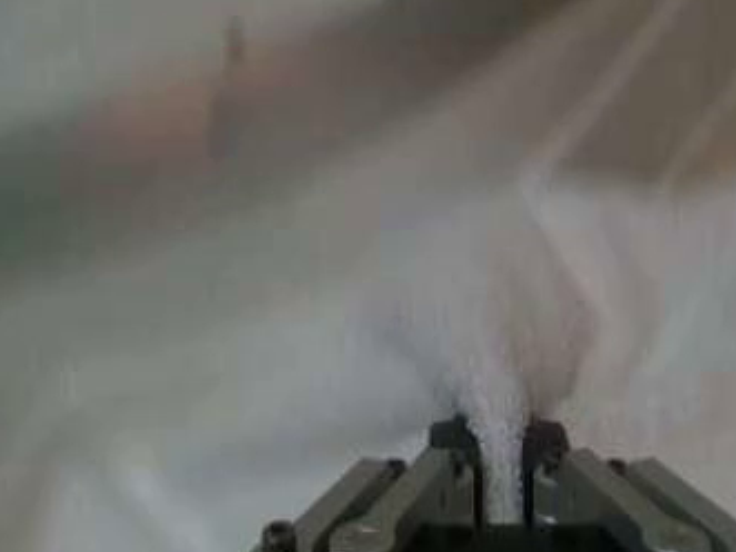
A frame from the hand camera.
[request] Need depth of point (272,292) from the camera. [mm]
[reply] approx. 380 mm
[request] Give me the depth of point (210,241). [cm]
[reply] approx. 37.4 cm
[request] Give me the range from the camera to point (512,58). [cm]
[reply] approx. 42.9 cm
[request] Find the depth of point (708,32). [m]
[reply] approx. 0.591 m
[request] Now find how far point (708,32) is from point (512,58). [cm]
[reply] approx. 27.1 cm
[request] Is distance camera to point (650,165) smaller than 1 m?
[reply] yep
